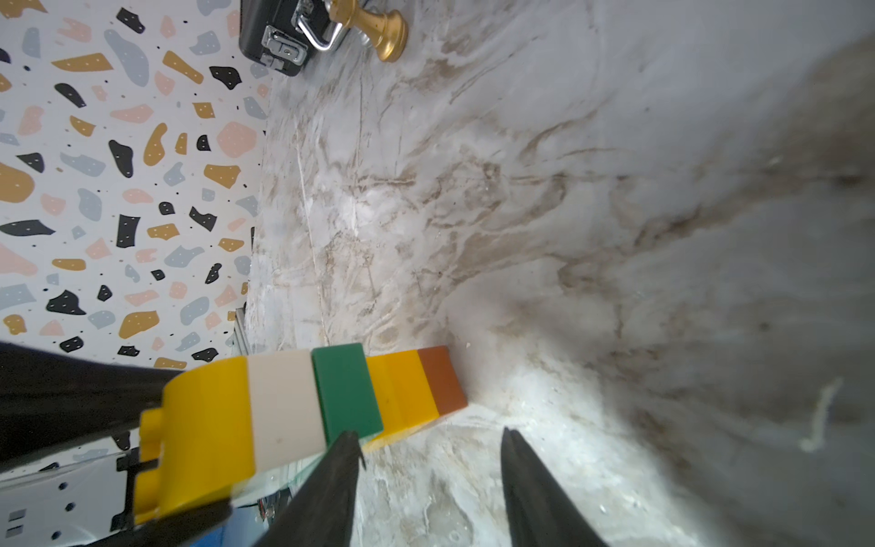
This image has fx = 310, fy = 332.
In 3D, how far are the fingertips from the black case at [253, 25]? 389 mm
